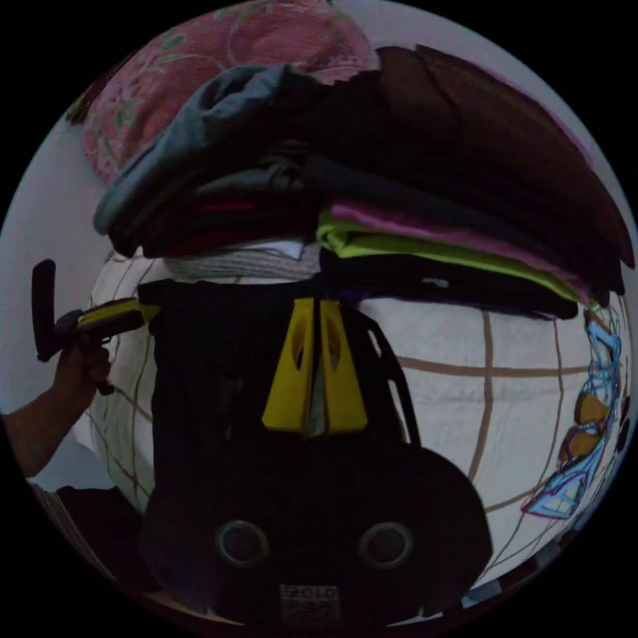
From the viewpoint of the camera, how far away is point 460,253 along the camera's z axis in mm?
183

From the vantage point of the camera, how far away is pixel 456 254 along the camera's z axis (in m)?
0.184

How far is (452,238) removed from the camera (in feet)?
0.558

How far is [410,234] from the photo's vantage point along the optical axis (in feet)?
0.598

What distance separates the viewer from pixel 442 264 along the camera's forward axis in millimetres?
191

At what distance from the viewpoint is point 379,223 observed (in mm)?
181

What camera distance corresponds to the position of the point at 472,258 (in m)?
0.178

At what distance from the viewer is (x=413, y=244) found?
7.82 inches

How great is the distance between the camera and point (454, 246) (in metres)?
0.183
